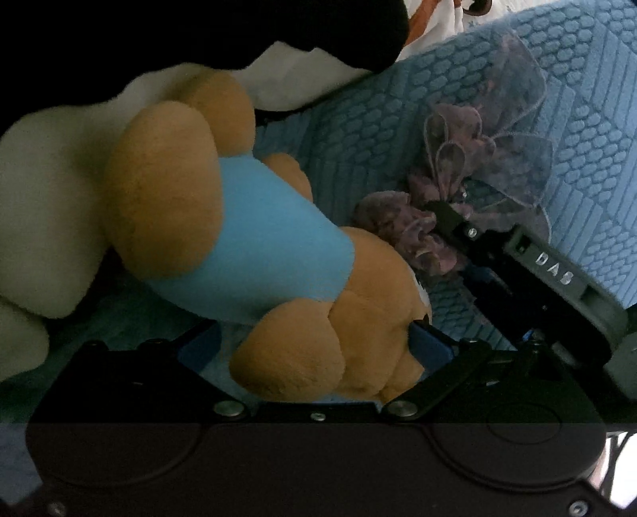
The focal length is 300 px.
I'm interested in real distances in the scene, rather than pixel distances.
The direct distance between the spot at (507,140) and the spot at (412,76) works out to 81 millimetres.
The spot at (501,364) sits 78 millimetres from the camera.
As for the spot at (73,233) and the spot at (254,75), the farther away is the spot at (254,75).
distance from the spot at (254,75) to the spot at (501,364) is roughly 179 millimetres
